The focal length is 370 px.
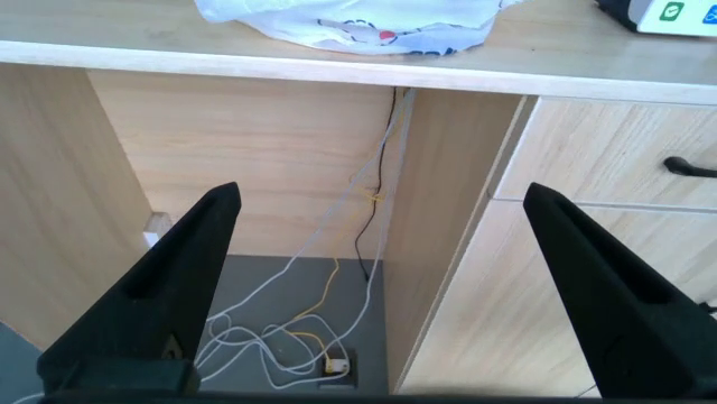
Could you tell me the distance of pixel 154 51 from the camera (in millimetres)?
303

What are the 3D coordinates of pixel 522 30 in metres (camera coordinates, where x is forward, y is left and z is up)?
(0.346, -0.158, 0.172)

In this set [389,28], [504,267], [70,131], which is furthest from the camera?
[70,131]

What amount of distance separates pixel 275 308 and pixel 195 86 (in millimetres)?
645

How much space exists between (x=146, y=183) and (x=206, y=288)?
1.014 meters

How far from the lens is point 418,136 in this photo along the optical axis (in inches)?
28.53

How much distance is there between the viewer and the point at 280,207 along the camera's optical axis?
1028mm

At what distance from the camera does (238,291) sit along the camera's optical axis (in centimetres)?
111.7

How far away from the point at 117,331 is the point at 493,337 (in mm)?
666

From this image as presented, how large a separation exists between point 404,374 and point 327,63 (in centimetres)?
67.2

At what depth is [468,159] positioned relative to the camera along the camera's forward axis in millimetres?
449

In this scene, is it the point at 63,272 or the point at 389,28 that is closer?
the point at 389,28

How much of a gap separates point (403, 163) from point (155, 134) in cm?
58.4

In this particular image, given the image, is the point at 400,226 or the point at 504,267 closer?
the point at 504,267

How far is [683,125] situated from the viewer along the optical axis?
339 mm

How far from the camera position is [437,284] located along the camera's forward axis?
560mm

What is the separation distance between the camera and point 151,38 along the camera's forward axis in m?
0.316

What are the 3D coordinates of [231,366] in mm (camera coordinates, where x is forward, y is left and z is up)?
(995, 336, -417)

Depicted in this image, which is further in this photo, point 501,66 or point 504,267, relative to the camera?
point 504,267

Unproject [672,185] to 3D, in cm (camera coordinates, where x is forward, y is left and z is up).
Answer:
(39.2, -34.2, 2.8)

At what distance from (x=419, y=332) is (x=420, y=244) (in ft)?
0.515

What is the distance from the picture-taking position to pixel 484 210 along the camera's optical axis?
420 millimetres

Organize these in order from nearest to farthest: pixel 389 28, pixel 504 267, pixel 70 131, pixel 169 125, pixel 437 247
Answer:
pixel 389 28
pixel 504 267
pixel 437 247
pixel 70 131
pixel 169 125
